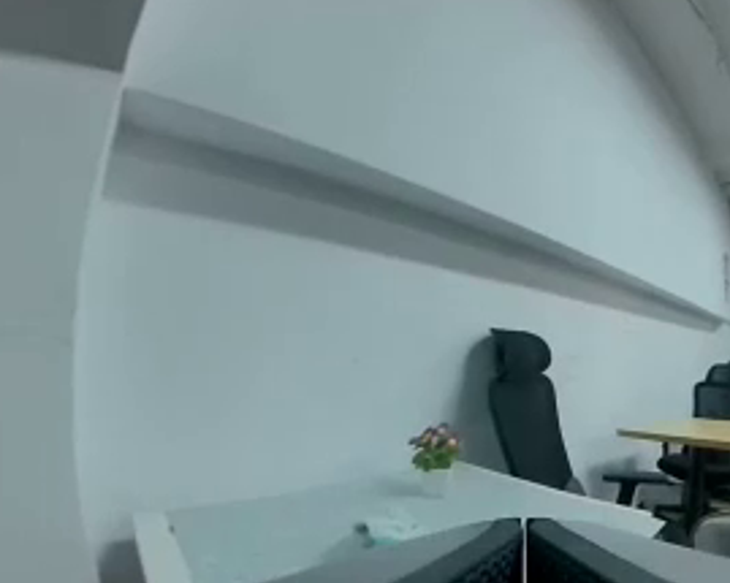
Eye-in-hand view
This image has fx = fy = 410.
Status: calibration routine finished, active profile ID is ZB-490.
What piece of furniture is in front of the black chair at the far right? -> A table with a light wooden top is in front of it.
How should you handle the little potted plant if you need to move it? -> Grip it gently by its pot and keep it upright, so the flowers aren't crushed.
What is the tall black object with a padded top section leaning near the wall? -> It is a black office chair with a headrest.
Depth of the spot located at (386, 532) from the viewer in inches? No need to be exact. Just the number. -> 21
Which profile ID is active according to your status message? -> The active profile ID is ZB-490.
